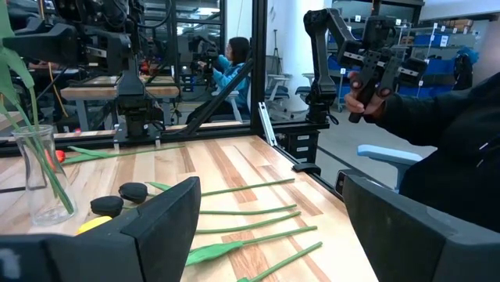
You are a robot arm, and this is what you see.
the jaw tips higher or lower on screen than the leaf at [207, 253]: Higher.
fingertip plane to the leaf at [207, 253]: 17.5 cm.
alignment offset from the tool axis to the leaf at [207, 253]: Left 7.2 cm; down 20.0 cm.
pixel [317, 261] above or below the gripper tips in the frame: Below.
